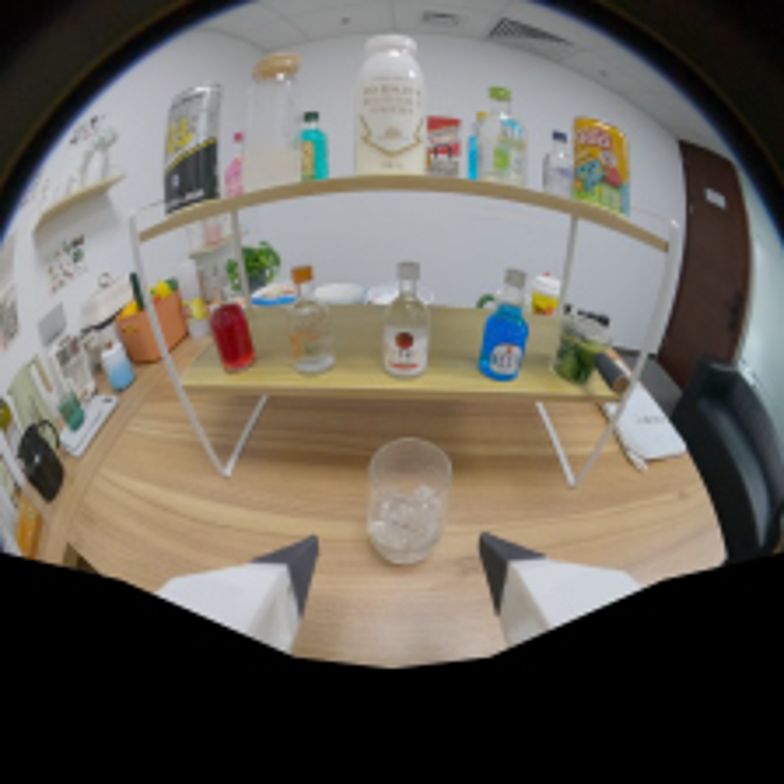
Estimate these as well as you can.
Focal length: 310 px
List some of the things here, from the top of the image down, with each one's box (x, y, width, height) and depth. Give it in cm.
- clear glass bottle: [301, 112, 28, 70], 22.9 cm
- clear glass bottle: [542, 130, 32, 70], 21.6 cm
- clear glass bottle: [224, 133, 21, 63], 24.4 cm
- two-tier wooden shelf: [130, 175, 549, 311], 31.7 cm
- glass jar with leaves: [228, 242, 52, 52], 126.9 cm
- clear glass bottle: [382, 262, 48, 116], 23.6 cm
- clear glass bottle: [290, 266, 46, 108], 26.0 cm
- clear glass bottle: [200, 266, 56, 105], 25.4 cm
- blue liquid bottle: [480, 270, 48, 112], 24.2 cm
- orange box: [116, 290, 73, 74], 54.1 cm
- red liquid bottle: [210, 304, 46, 67], 25.4 cm
- clear glass cup: [368, 438, 84, 126], 27.9 cm

